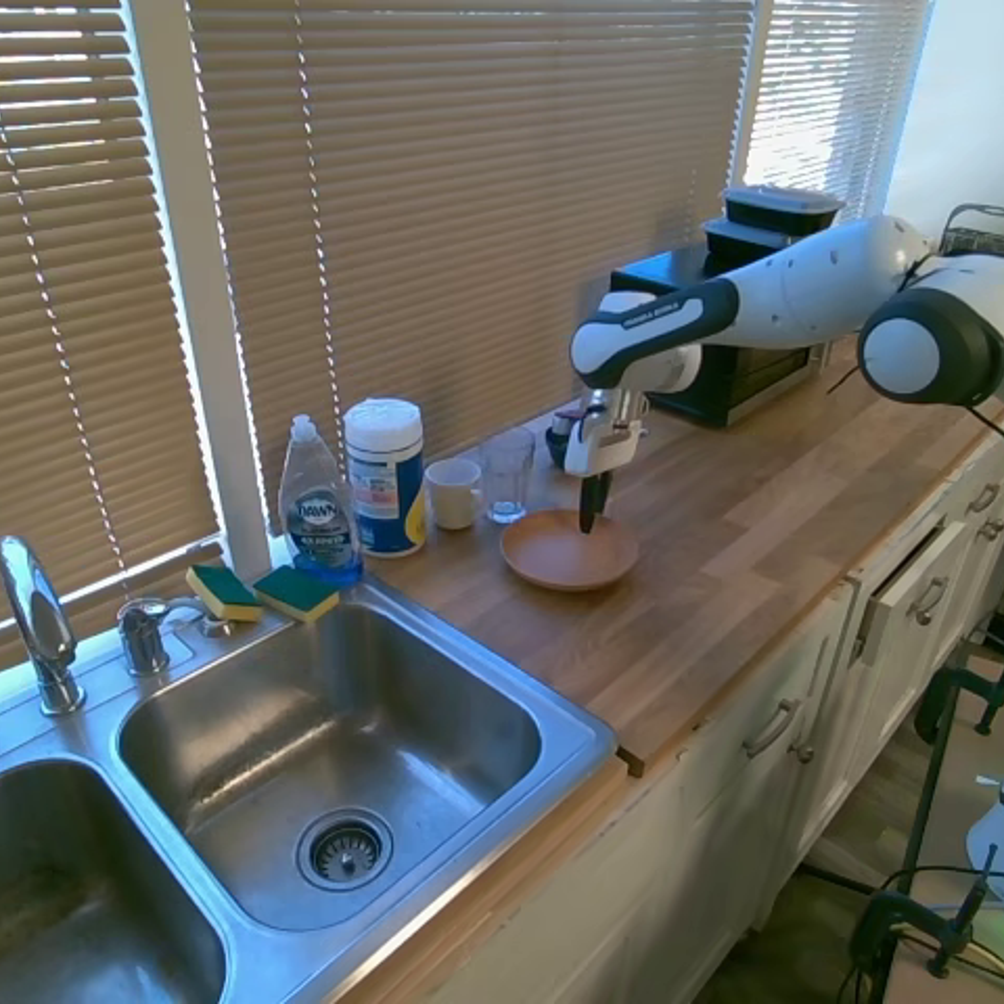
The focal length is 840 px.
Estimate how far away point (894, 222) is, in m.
0.799
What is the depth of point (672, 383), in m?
1.099
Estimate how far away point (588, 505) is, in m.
1.229
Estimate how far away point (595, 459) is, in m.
1.169
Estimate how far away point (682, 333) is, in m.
0.949
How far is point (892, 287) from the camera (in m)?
0.802
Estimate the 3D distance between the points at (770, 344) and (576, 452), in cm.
30.6
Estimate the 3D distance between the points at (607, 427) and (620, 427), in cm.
2.8
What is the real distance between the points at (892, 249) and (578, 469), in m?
0.475
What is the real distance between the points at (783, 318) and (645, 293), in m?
0.284
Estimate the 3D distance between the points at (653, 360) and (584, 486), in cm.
23.3
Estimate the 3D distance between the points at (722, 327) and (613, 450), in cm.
33.4
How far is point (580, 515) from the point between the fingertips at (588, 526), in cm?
3.3
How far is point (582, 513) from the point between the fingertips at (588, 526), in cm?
3.6
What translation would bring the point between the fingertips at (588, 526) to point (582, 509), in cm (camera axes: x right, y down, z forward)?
-1.4, -2.5, -3.0
